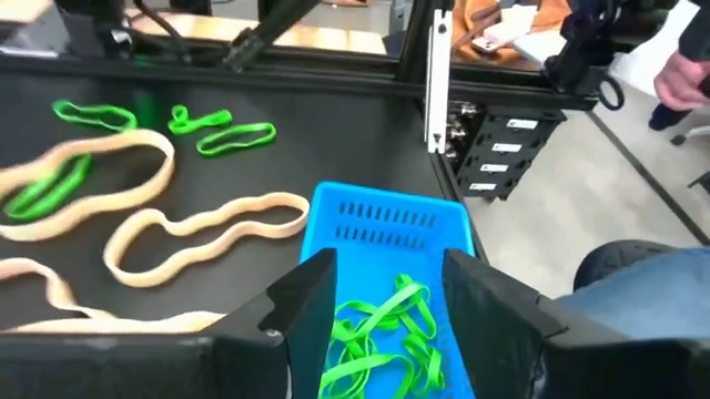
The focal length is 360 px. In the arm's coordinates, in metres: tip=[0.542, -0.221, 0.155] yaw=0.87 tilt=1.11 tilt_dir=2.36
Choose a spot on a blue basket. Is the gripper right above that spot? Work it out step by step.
Blue basket: at (387, 226)
Going straight down, the gripper lands: below the picture
Offset right in the picture ≈ 0.033 m
Offset up in the picture ≈ 0.121 m
Picture right, in the arm's axes = (cos(yaw), sin(yaw)) = (cos(0.87), sin(0.87)) = (0.645, 0.764)
Picture up, in the arm's axes = (-sin(yaw), cos(yaw)) = (-0.764, 0.645)
Move = offset right × picture right + offset up × picture up = 0.033 × (0.645, 0.764) + 0.121 × (-0.764, 0.645) = (-0.071, 0.103) m
Target = tip + move = (0.542, -0.221) + (-0.071, 0.103) = (0.471, -0.118) m
Length of the move = √((-0.071)² + 0.103²) = 0.125 m
Lined up (within 0.02 m)? 0.125 ≥ 0.02, so no
